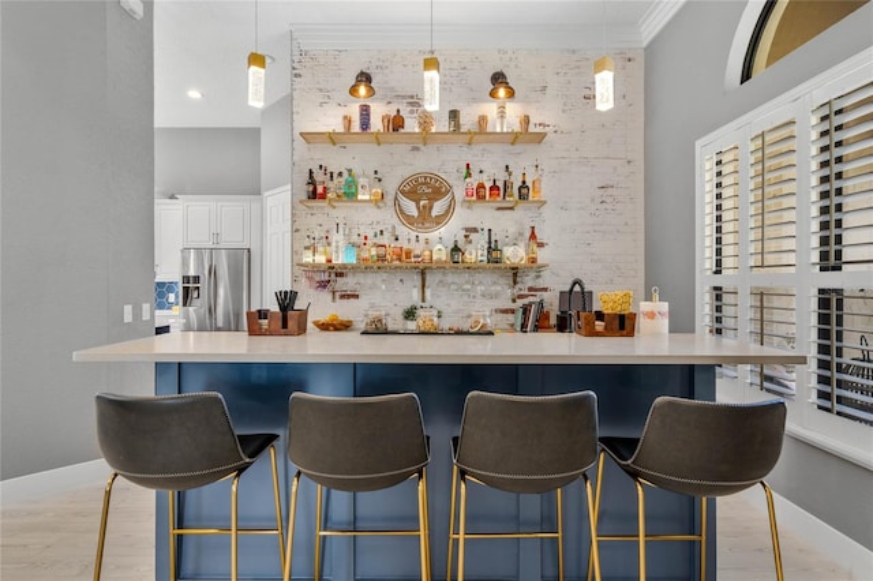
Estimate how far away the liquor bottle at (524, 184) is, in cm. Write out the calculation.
Opposite edges: (523, 172), (523, 201)
Actual span ≈ 24.9 cm
Span in the image = 201 − 172 = 29 px
Focal length ≈ 500 px
Depth = focal length × actual span ÷ span in the image = 500 × 24.9 ÷ 29 = 429.3 cm
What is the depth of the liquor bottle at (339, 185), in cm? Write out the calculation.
Opposite edges: (338, 171), (338, 199)
Actual span ≈ 24.7 cm
Span in the image = 199 − 171 = 28 px
Depth = focal length × actual span ÷ span in the image = 500 × 24.7 ÷ 28 = 441.1 cm
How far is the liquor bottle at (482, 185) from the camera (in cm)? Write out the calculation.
Opposite edges: (481, 169), (481, 200)
Actual span ≈ 26.9 cm
Span in the image = 200 − 169 = 31 px
Depth = focal length × actual span ÷ span in the image = 500 × 26.9 ÷ 31 = 433.9 cm
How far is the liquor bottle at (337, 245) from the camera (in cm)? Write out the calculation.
Opposite edges: (337, 222), (337, 264)
Actual span ≈ 36.5 cm
Span in the image = 264 − 222 = 42 px
Depth = focal length × actual span ÷ span in the image = 500 × 36.5 ÷ 42 = 434.5 cm
